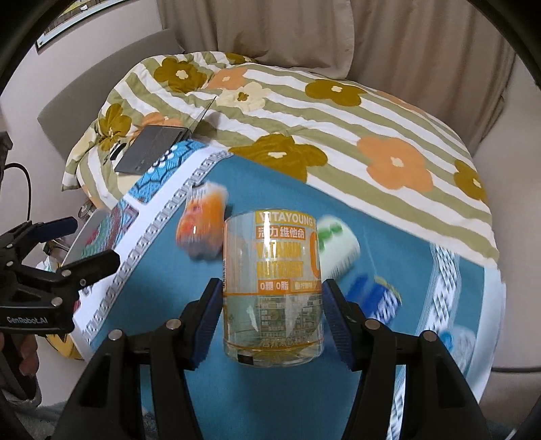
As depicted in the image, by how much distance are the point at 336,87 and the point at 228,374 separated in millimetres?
1066

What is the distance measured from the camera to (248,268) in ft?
0.319

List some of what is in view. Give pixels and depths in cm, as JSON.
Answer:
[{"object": "blue cup", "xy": [375, 298], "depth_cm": 17.2}, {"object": "tabletop", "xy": [257, 399], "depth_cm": 17.9}]

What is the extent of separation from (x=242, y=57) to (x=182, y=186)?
131.0 cm

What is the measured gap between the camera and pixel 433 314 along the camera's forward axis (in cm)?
20.7

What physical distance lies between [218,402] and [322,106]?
3.029ft

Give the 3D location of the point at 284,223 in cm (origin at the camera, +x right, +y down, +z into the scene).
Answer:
(0.7, -0.3, 10.2)

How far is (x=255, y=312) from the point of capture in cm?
9.1

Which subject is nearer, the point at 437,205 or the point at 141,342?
the point at 141,342

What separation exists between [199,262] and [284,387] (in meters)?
0.189

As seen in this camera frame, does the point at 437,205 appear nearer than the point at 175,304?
No

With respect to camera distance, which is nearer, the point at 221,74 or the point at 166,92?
the point at 166,92

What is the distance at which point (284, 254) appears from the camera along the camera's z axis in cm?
9.8

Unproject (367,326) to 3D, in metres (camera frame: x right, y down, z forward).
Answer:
(0.038, 0.038, 0.070)

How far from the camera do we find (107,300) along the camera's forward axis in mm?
233

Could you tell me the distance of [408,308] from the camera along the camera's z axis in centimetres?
21.7

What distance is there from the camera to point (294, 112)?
2.329 feet

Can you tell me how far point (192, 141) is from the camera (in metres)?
0.394
